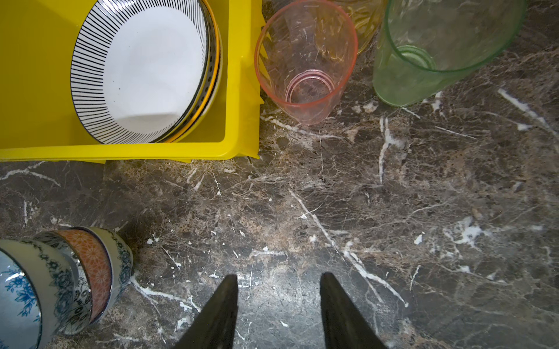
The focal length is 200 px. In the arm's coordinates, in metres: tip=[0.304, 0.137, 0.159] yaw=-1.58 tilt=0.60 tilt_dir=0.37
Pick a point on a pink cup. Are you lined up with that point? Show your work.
Pink cup: at (305, 69)
Where the gripper would land, going straight down: (307, 227)
Gap right in the image ≈ 0.002 m
Gap up in the image ≈ 0.181 m
Image right, in the arm's axes = (cos(yaw), sin(yaw)) = (cos(-1.58), sin(-1.58)) = (-0.009, -1.000)
Image up, in the arm's axes = (-sin(yaw), cos(yaw)) = (1.000, -0.009)
Move = gap right × image right + gap up × image up = 0.002 × (-0.009, -1.000) + 0.181 × (1.000, -0.009) = (0.181, -0.004) m
Goal = tip + move = (0.304, 0.137) + (0.181, -0.004) = (0.485, 0.133) m
Length of the move = √(0.181² + (-0.004)²) = 0.181 m
Lined up (within 0.02 m)? 0.181 ≥ 0.02, so no
